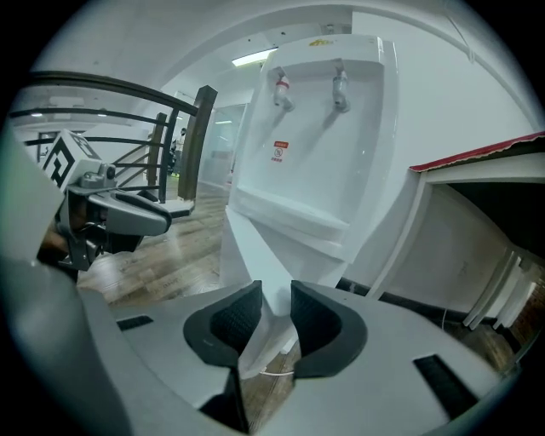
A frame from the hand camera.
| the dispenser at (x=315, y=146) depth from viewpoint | 21 cm |
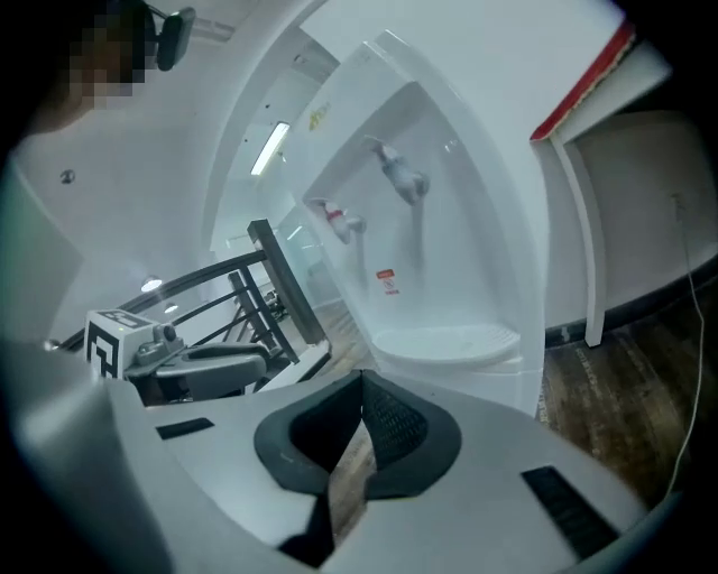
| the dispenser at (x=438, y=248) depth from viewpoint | 20 cm |
